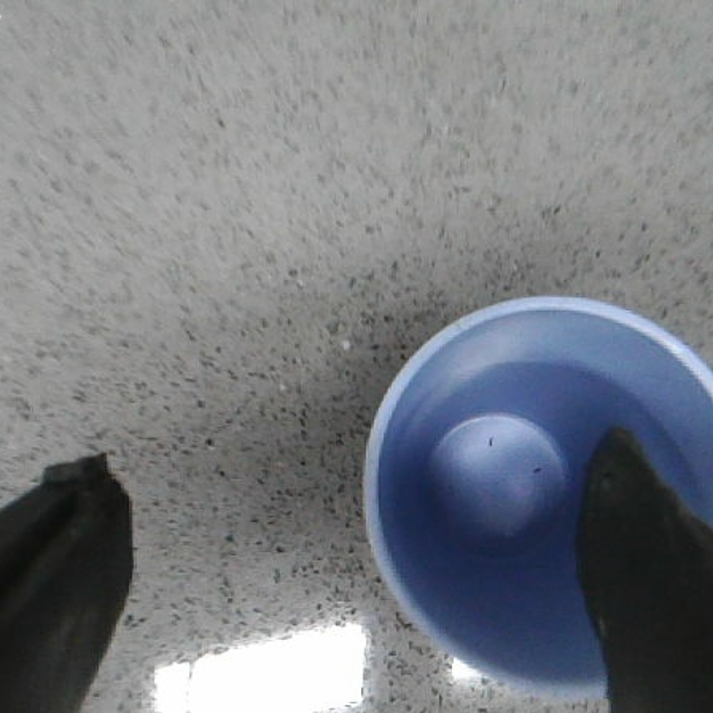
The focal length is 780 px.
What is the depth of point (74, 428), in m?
0.269
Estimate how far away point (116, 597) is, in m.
0.103
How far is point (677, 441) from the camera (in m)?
0.173
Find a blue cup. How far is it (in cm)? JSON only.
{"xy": [492, 420], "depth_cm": 26.0}
